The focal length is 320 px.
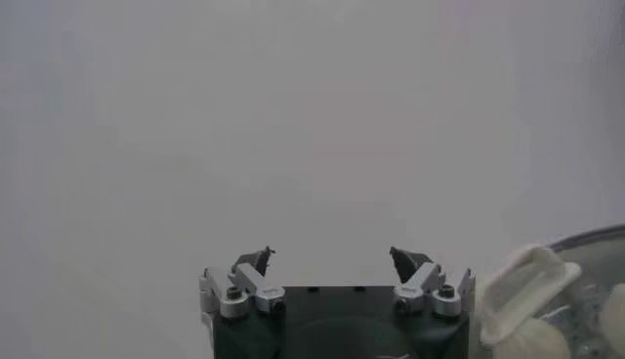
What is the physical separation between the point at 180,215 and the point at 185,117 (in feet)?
0.602

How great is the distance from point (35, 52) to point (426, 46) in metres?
0.728

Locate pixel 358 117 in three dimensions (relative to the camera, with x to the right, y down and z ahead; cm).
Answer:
(8.9, -12.5, 63.5)

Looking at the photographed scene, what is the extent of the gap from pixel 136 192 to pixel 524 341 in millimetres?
626

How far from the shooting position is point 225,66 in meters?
0.618

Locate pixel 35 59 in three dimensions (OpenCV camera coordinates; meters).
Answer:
(-0.505, -0.221, 0.577)

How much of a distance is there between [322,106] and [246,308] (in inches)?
20.42

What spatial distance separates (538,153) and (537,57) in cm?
19.3

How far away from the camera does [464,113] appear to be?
2.131 ft

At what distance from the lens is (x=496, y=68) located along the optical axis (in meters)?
0.637

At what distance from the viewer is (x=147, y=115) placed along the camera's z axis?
0.601 metres

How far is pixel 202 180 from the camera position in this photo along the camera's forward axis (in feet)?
1.987

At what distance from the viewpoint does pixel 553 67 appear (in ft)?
2.082

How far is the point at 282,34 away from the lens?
0.628 meters

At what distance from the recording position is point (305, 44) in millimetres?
623

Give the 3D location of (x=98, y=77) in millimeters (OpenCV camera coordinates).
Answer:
(-397, -190, 584)

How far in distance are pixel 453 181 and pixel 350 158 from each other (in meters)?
0.215

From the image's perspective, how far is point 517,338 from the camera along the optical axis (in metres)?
0.340
